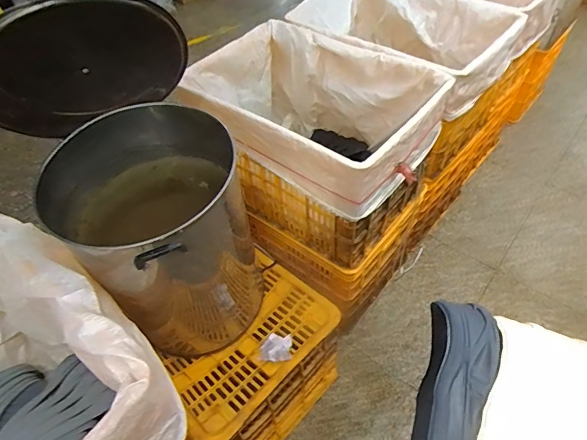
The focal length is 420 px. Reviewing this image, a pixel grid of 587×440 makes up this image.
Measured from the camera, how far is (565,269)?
1.685 m

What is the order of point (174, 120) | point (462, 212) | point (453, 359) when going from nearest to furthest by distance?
1. point (453, 359)
2. point (174, 120)
3. point (462, 212)

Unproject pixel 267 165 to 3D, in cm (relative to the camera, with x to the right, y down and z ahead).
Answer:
(-7.1, -15.0, 115.4)

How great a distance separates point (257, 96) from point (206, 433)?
3.465 ft

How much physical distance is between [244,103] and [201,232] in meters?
0.750

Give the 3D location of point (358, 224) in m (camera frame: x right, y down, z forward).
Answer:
(0.168, 0.011, 1.086)

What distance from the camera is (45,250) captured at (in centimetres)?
81.0

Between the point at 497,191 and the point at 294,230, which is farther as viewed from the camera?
the point at 497,191

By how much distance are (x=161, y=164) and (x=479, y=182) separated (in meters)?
1.586

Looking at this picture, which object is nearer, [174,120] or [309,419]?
[174,120]

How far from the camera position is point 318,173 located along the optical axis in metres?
1.025

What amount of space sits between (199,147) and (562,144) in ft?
6.639

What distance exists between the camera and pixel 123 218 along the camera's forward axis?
3.287 feet

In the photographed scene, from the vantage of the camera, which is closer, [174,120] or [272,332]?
[174,120]

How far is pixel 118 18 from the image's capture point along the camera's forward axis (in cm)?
68.8

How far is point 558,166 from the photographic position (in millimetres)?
2075

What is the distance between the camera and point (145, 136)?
987mm

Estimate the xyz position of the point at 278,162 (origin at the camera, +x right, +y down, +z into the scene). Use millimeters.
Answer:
(-38, -152, 1101)

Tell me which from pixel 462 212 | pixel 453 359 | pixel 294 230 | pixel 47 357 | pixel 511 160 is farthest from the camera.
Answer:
pixel 511 160

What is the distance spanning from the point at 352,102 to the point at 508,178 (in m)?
1.132

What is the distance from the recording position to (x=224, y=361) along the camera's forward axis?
1105mm

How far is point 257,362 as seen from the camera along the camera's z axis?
1.072 meters

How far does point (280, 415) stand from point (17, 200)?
1.989 meters
